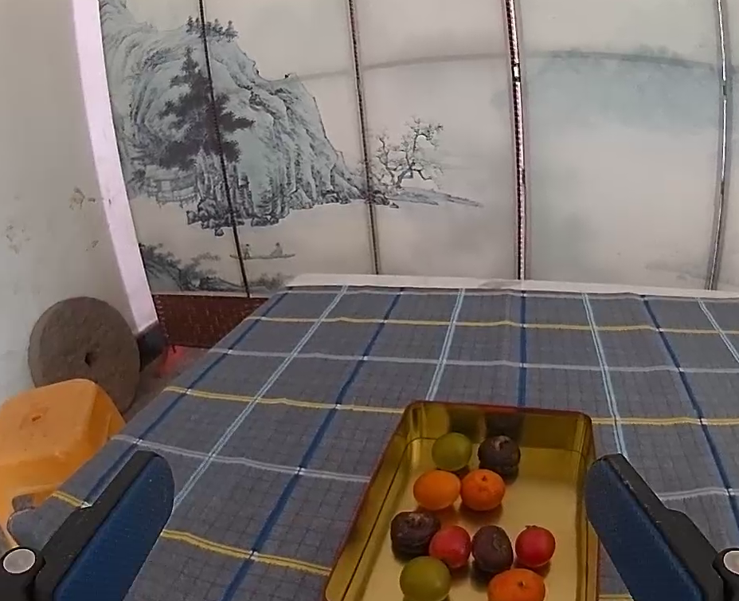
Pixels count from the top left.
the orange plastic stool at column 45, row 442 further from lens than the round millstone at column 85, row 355 no
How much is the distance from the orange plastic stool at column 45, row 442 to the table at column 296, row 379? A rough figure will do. 58 cm
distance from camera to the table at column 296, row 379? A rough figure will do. 62 cm
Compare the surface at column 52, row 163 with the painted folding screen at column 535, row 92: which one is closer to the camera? the painted folding screen at column 535, row 92
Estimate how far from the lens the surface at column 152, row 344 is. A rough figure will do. 195 cm
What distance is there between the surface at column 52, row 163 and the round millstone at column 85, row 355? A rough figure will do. 71 cm
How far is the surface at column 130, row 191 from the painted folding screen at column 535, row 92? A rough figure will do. 148 cm
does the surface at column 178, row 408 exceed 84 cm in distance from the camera no
